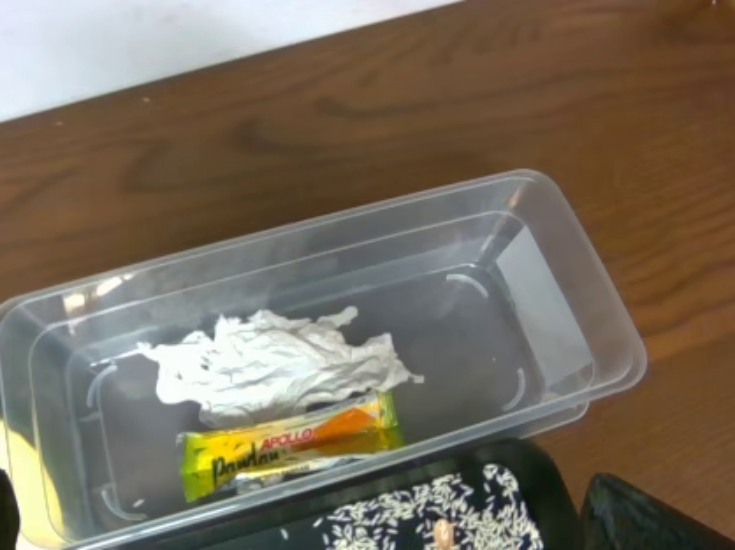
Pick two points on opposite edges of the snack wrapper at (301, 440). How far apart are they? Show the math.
Real size: about 13.4 cm
Edges: (182, 468), (396, 419)
Size in the image = sqrt((396 - 182)^2 + (468 - 419)^2) = 220 px
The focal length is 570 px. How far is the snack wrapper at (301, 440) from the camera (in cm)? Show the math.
Distance from the camera = focal length * real size / size in the image = 570 * 13.4 / 220 = 34.7 cm
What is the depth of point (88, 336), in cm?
34.5
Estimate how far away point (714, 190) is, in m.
0.453
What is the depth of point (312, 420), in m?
0.350
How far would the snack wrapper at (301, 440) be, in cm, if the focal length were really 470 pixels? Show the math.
Distance from the camera = focal length * real size / size in the image = 470 * 13.4 / 220 = 28.6 cm
